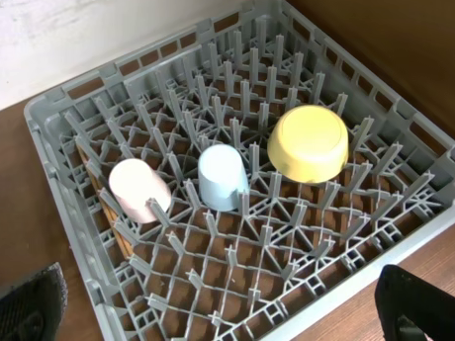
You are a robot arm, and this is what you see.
gap fingertips the pink cup at pixel (136, 183): 338 millimeters
remaining fingertip advance to the blue cup at pixel (222, 168): 303 millimeters
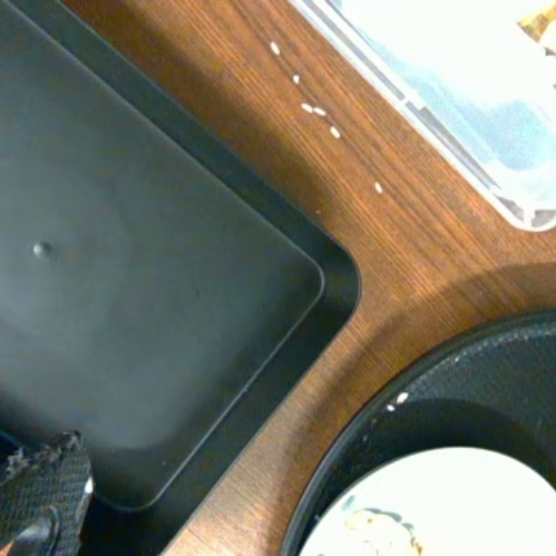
gap fingertips the small black tray at pixel (98, 291): 201 millimeters
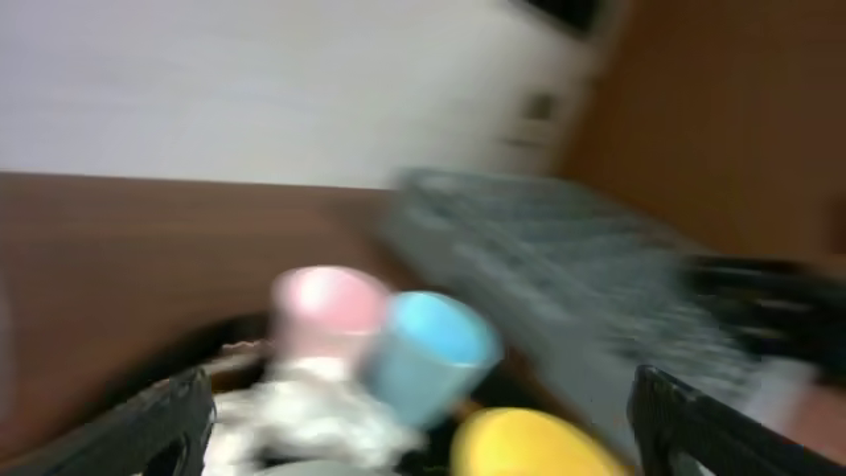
gap fingertips the close pink cup at pixel (331, 298): 254 millimeters
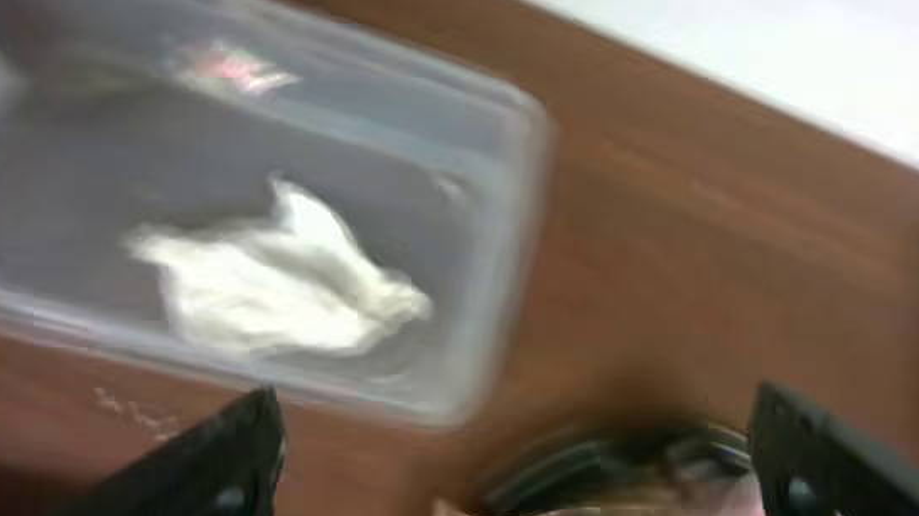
gap fingertips the white tissue at pixel (274, 285): 248 millimeters
